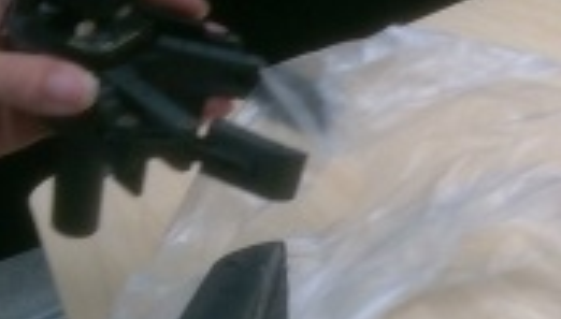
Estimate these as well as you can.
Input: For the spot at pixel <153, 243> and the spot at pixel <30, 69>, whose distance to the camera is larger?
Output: spot at pixel <153, 243>
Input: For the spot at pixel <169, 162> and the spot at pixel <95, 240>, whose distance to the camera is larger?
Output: spot at pixel <95, 240>
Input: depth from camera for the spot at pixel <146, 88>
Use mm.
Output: 296
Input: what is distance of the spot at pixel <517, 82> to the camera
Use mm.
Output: 263
